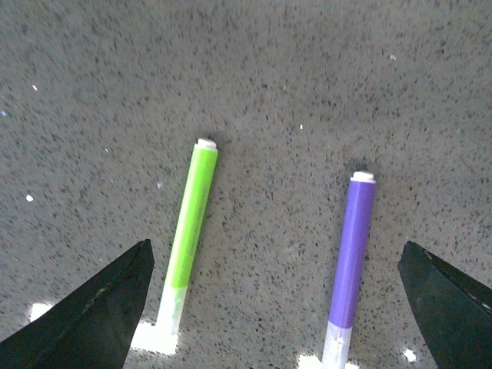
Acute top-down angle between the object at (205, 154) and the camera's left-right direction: 77 deg
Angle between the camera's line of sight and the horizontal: 84 deg
